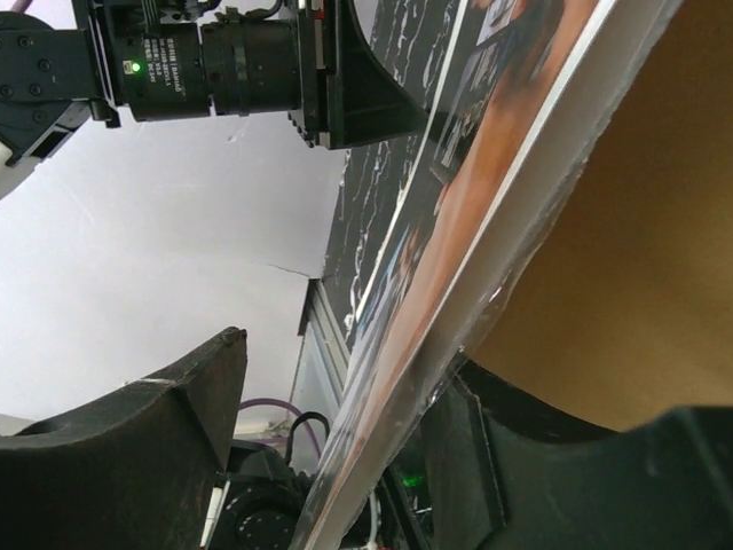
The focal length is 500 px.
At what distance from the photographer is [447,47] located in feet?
1.159

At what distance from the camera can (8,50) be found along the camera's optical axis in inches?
10.11

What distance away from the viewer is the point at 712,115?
0.578 ft

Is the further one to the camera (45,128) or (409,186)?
(409,186)

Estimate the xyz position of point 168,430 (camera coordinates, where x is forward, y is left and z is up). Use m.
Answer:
(0.084, 0.034, -0.027)

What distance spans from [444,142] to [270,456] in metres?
0.278

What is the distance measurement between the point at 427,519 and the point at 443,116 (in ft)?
0.939

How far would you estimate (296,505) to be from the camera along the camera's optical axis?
0.364m

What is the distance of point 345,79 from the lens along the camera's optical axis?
0.317 m

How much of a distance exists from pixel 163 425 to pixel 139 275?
54.3 centimetres

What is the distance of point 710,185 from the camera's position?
175 mm

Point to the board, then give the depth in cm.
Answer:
[714,229], 17.3 cm

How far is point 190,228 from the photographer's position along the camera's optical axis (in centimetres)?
56.1

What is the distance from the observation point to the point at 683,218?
0.184 metres

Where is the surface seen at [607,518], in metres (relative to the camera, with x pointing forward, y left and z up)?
(0.047, -0.023, -0.023)

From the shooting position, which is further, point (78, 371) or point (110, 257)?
point (78, 371)

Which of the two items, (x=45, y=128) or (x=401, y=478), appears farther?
(x=401, y=478)

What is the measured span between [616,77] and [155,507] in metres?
0.101
